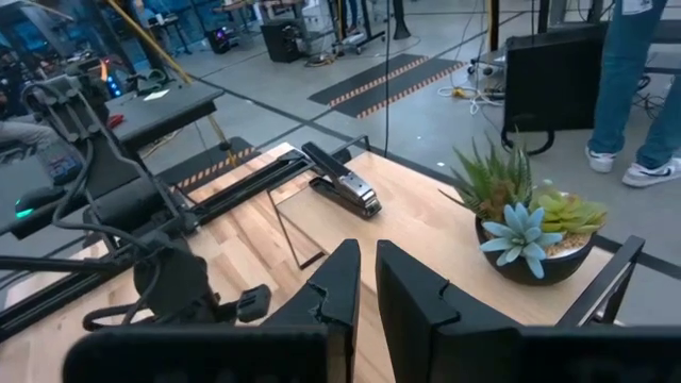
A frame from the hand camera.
Q1. How far into the scene is the surface at (393,333), counting from the camera, in cm?
A1. It's about 9cm away.

Q2. If I'm looking through this camera, how far away is the surface at (288,130), in cm?
A2. Close to 327cm.

Q3. How far apart are the surface at (393,333) and the surface at (214,250) in real space, point to point, in cm?
A3. I get 71cm.

Q4. How far is the surface at (214,250) from me, looking through this camera, in cm?
A4. It's about 74cm away.

Q5. Which one is more distant from the lens: the surface at (96,88) or the surface at (630,267)?
A5. The farther one is the surface at (96,88).

Q6. Can you tell how far the surface at (380,193) is from the camera, in cm?
A6. Roughly 52cm from the viewpoint.

Q7. Find the depth of the surface at (572,203). Measure in cm.
A7. I'd say 30cm.

